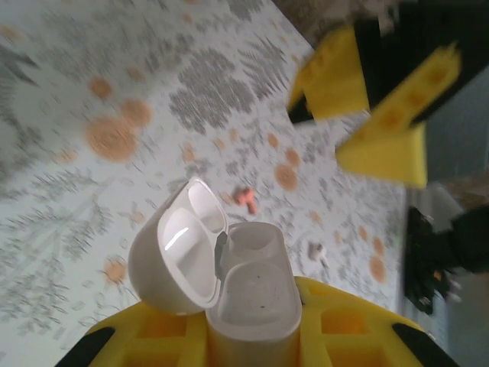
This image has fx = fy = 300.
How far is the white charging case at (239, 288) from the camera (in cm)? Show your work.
Physical span ≈ 4.0 cm
Opposite edges: (153, 216), (297, 337)
Span in the image = √((297 - 153)² + (337 - 216)²) = 188 px
Depth = focal length · physical span / span in the image = 300 · 4.0 / 188 = 6.4 cm
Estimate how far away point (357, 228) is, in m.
0.452
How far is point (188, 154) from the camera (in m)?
0.319
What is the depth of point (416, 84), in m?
0.127
